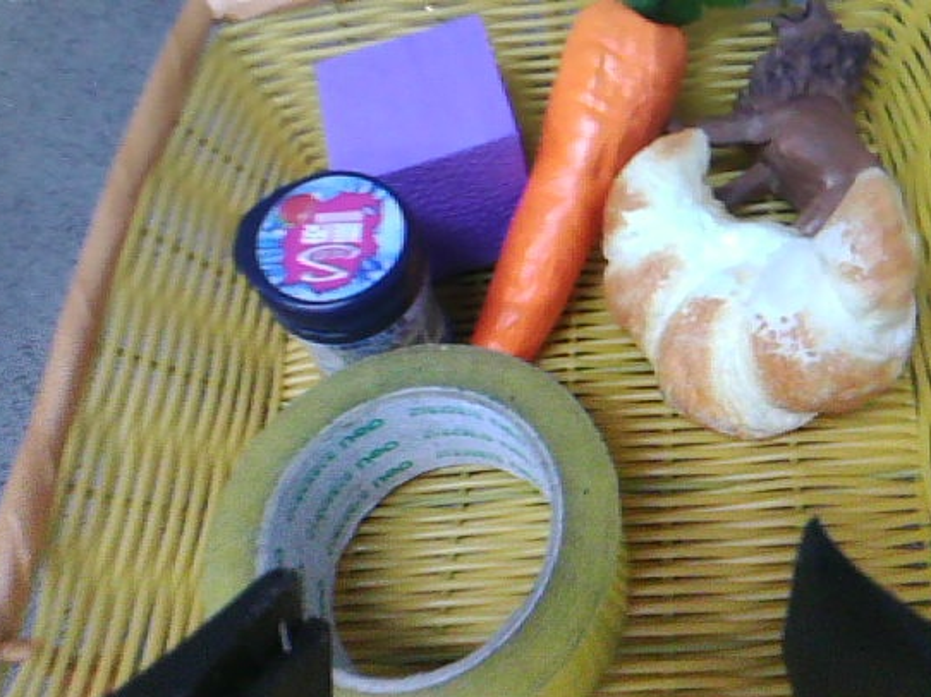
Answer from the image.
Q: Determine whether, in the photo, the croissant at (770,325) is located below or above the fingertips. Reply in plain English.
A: The croissant at (770,325) appears above the fingertips in the photo.
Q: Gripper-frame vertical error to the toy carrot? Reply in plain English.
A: Offset is 7.7 centimeters up.
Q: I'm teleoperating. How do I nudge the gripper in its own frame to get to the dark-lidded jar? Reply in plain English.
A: About 6.0 centimeters to the left, 2.5 centimeters up and 13.5 centimeters forward.
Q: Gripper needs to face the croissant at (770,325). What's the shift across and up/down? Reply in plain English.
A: 5.9 centimeters to the right and 0.8 centimeters up should do it.
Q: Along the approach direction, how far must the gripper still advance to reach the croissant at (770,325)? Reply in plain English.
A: Approx. 12.1 centimeters.
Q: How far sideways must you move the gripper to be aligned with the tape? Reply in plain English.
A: Looks like 4.0 centimeters to the left.
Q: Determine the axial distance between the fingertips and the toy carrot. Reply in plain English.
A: Around 19.3 centimeters forward.
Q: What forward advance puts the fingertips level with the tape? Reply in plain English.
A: Around 13.5 centimeters forward.
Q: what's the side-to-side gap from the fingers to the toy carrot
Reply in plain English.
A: Looks like 2.5 centimeters to the right.
